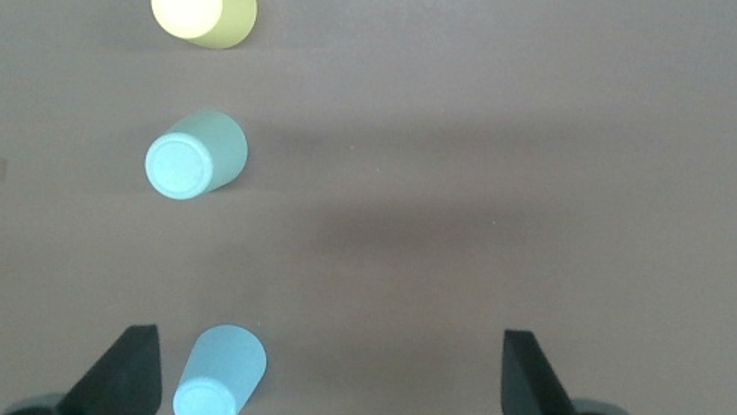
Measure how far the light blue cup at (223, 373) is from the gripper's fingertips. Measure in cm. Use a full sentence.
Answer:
The straight-line distance between the gripper tips and the light blue cup at (223, 373) is 41.7 cm.
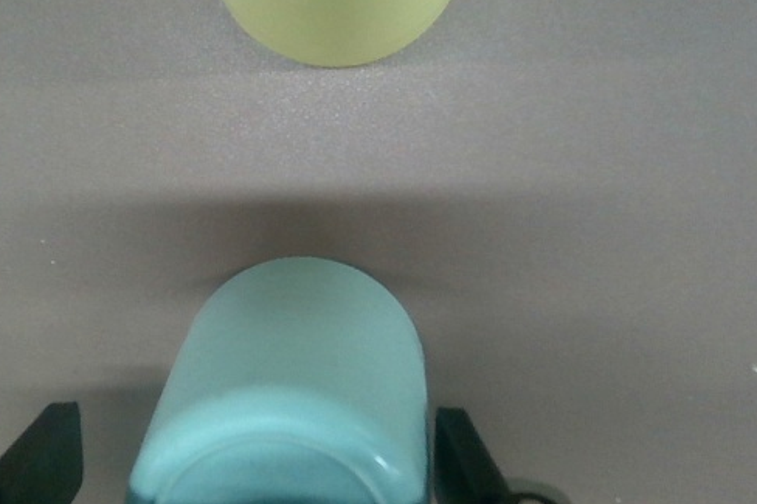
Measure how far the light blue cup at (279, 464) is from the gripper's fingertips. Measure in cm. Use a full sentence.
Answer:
The straight-line distance between the gripper tips and the light blue cup is 6.6 cm.
